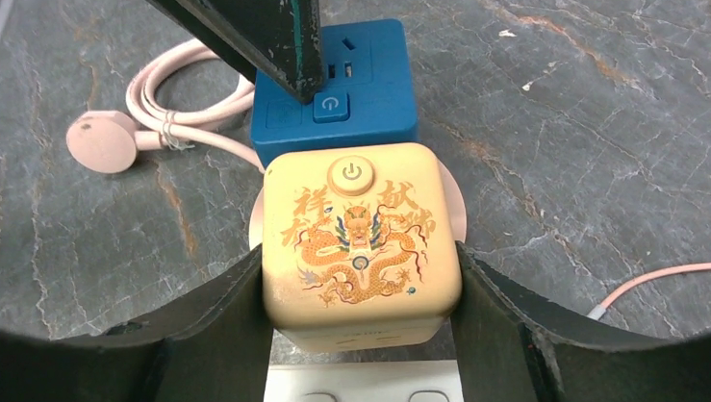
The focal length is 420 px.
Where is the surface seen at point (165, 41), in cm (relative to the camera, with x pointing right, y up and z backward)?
(-14.4, 12.1, -32.0)

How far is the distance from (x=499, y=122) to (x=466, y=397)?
0.17 m

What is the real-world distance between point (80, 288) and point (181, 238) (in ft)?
0.20

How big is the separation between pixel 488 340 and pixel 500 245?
11.8cm

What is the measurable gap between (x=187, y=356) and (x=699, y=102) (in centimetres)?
28.4

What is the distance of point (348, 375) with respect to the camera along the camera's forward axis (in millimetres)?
160

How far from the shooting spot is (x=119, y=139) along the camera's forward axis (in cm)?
25.0

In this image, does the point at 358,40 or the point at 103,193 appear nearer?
the point at 358,40

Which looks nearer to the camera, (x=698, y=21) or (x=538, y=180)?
(x=538, y=180)

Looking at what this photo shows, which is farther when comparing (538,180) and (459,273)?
(538,180)

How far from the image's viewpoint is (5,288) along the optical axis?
237 mm

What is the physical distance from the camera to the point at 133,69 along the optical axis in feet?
1.02

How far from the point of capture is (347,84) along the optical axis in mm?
152

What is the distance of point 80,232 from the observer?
24.8 cm

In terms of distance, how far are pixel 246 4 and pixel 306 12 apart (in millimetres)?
20

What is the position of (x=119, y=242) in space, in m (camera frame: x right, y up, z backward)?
(-0.134, -0.024, -0.240)

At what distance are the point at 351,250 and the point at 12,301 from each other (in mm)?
225

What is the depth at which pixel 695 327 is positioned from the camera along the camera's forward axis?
0.17m

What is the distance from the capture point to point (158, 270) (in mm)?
228

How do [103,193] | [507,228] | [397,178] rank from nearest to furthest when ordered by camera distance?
[397,178], [507,228], [103,193]

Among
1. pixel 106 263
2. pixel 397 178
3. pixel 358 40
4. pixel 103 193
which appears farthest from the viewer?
pixel 103 193

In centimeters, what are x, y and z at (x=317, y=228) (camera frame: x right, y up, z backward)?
(-1.1, -0.8, -12.0)

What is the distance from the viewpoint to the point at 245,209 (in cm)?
23.8
